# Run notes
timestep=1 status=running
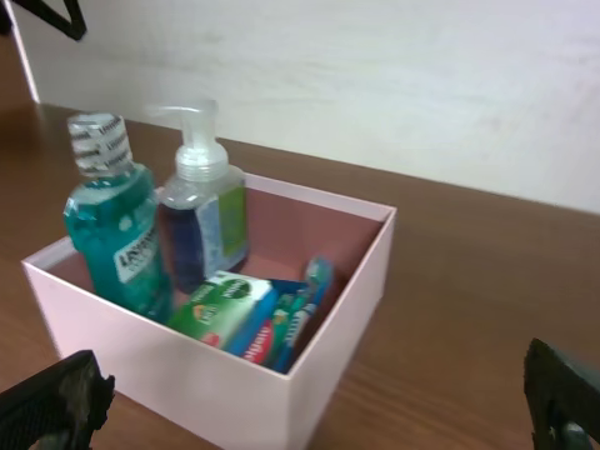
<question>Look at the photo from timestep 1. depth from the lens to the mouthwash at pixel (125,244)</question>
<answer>Roughly 26.3 cm.</answer>
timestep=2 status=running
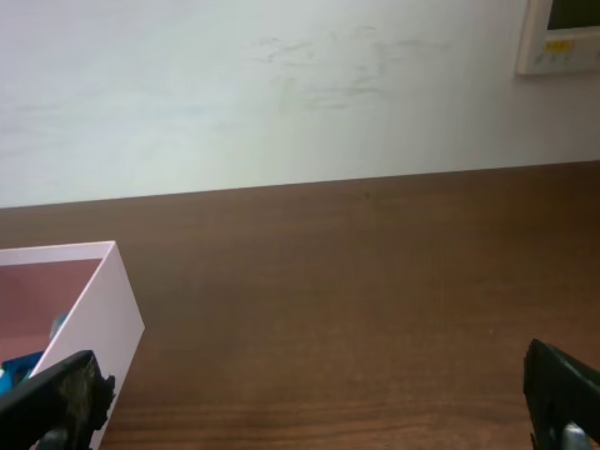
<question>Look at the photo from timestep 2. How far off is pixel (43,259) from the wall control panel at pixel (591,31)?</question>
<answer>Roughly 69.8 cm.</answer>
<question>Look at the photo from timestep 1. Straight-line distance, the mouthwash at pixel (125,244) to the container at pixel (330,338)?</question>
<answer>Roughly 14.4 cm.</answer>
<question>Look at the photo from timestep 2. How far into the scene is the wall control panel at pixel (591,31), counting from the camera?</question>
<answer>Roughly 54.1 cm.</answer>
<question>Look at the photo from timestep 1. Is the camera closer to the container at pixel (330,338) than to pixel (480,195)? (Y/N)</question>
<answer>Y.</answer>
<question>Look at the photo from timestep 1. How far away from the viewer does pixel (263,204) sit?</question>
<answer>Roughly 38.7 cm.</answer>
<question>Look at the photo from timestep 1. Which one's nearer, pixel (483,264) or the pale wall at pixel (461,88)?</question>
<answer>Pixel (483,264).</answer>
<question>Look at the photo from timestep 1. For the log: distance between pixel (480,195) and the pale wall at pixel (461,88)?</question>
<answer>Roughly 15.1 cm.</answer>
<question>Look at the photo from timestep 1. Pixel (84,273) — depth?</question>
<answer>Roughly 28.2 cm.</answer>
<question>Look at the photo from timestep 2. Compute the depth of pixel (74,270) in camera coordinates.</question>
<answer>Roughly 32.9 cm.</answer>
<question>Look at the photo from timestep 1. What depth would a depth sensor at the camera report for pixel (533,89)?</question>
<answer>Roughly 51.0 cm.</answer>
